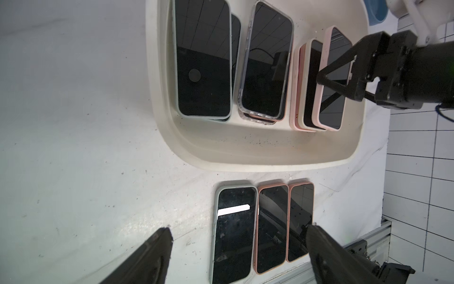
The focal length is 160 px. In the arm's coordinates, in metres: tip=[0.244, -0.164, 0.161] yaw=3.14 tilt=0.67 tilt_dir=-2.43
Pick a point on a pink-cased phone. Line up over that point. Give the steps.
Pink-cased phone: pixel (327, 39)
Spot straight below the gripper: (179, 176)
Offset right in the picture ≈ 0.239 m
Offset up in the picture ≈ 0.204 m
Picture right, in the arm's axes = (cos(yaw), sin(yaw)) = (cos(3.14), sin(3.14)) = (-1.000, 0.002)
Picture up, in the arm's axes = (-sin(yaw), cos(yaw)) = (-0.002, -1.000)
Move = offset right * picture right + offset up * picture up = 0.239 * (-1.000, 0.002) + 0.204 * (-0.002, -1.000) = (-0.239, -0.204) m
New position = tip + move = (0.244, -0.164) + (-0.239, -0.204) = (0.005, -0.368) m
Distance to move = sqrt((-0.239)^2 + (-0.204)^2) = 0.314 m
Lined up before the move (within 0.02 m)? 0.314 >= 0.02, so no
